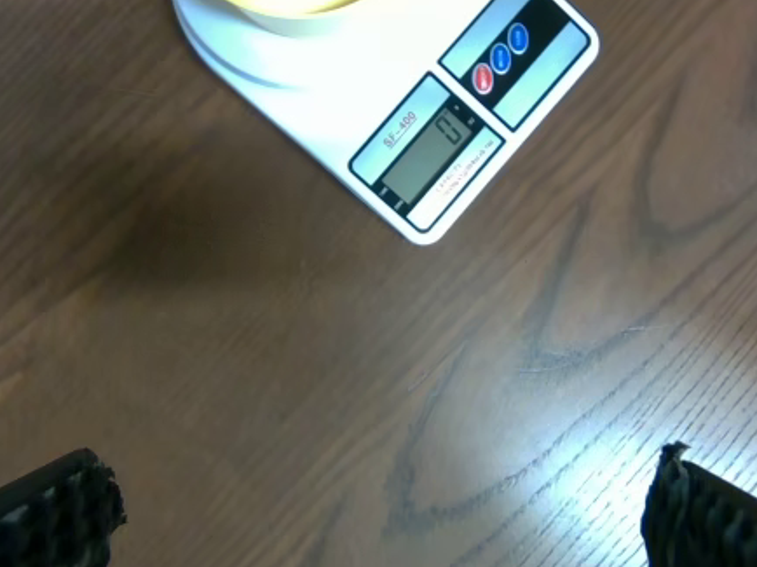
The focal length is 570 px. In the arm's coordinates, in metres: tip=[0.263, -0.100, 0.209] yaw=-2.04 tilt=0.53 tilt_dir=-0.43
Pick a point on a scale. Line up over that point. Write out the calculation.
Scale: pixel (412, 93)
Where the gripper would land: (391, 382)
Offset right in the image ≈ 0.009 m
Offset up in the image ≈ 0.152 m
Image right, in the arm's axes = (cos(yaw), sin(yaw)) = (cos(-2.04), sin(-2.04)) = (-0.452, -0.892)
Image up, in the arm's axes = (-sin(yaw), cos(yaw)) = (0.892, -0.452)
Move = offset right × image right + offset up × image up = 0.009 × (-0.452, -0.892) + 0.152 × (0.892, -0.452) = (0.132, -0.077) m
Target = tip + move = (0.263, -0.100) + (0.132, -0.077) = (0.395, -0.177) m
Distance to move = √(0.132² + (-0.077)²) = 0.153 m
Lined up already (within 0.02 m)? 0.153 ≥ 0.02, so no
